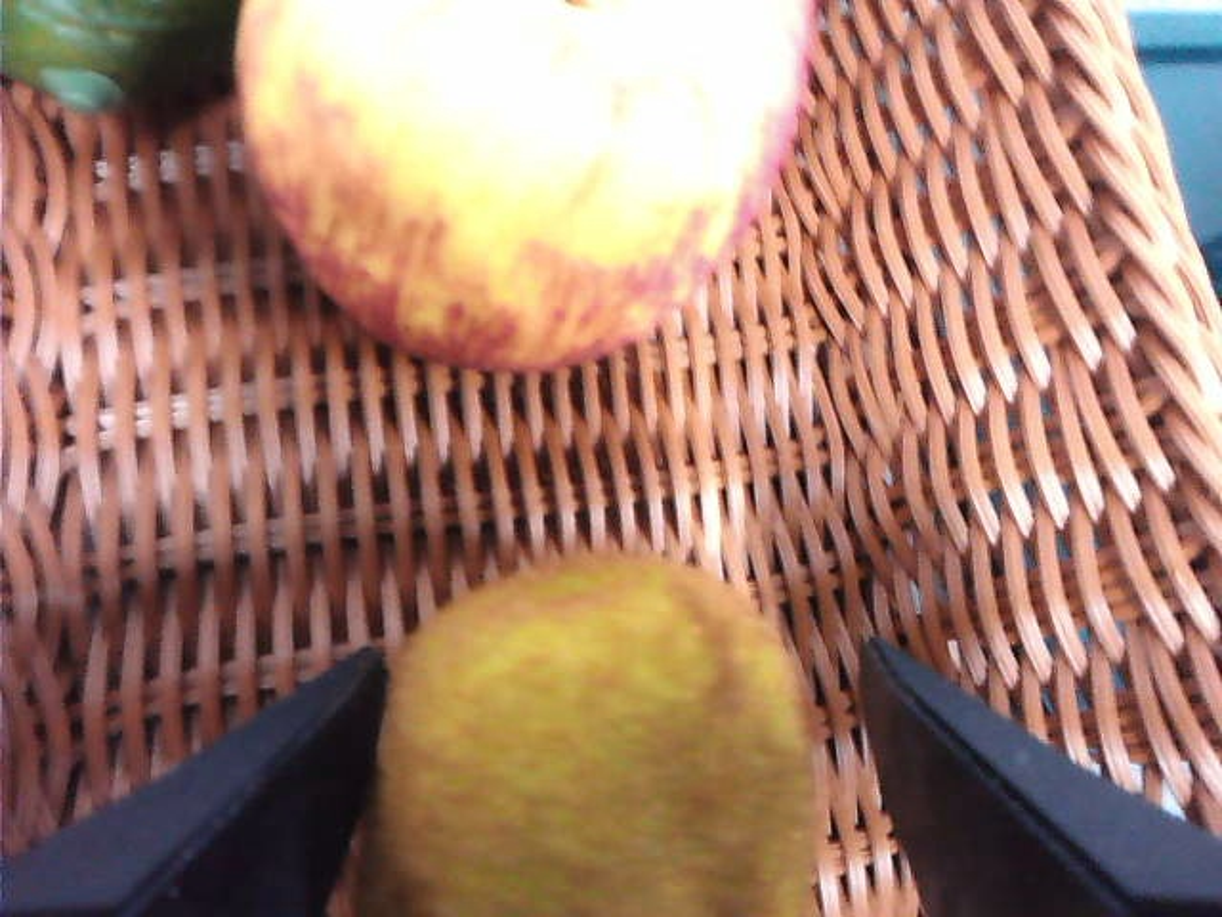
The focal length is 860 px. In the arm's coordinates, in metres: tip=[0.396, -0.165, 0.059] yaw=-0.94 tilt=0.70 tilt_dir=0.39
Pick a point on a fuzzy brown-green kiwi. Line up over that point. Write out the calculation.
Fuzzy brown-green kiwi: pixel (594, 747)
Where the gripper would land: (632, 668)
Offset right in the image ≈ -0.010 m
Offset up in the image ≈ -0.011 m
Image right, in the arm's axes = (cos(yaw), sin(yaw)) = (cos(-0.94), sin(-0.94)) = (0.590, -0.808)
Image up, in the arm's axes = (-sin(yaw), cos(yaw)) = (0.808, 0.590)
Move = offset right × image right + offset up × image up = -0.010 × (0.590, -0.808) + (-0.011) × (0.808, 0.590) = (-0.015, 0.002) m
Target = tip + move = (0.396, -0.165) + (-0.015, 0.002) = (0.381, -0.163) m
Length of the move = √((-0.015)² + 0.002²) = 0.015 m
Lined up before the move (within 0.02 m)? 0.015 < 0.02, so yes
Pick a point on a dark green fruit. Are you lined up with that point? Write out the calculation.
Dark green fruit: pixel (96, 39)
Where the gripper would land: (632, 668)
Offset right in the image ≈ -0.077 m
Offset up in the image ≈ 0.080 m
Image right, in the arm's axes = (cos(yaw), sin(yaw)) = (cos(-0.94), sin(-0.94)) = (0.590, -0.808)
Image up, in the arm's axes = (-sin(yaw), cos(yaw)) = (0.808, 0.590)
Move = offset right × image right + offset up × image up = -0.077 × (0.590, -0.808) + 0.080 × (0.808, 0.590) = (0.019, 0.109) m
Target = tip + move = (0.396, -0.165) + (0.019, 0.109) = (0.415, -0.056) m
Length of the move = √(0.019² + 0.109²) = 0.111 m
Lined up (within 0.02 m)? 0.111 ≥ 0.02, so no
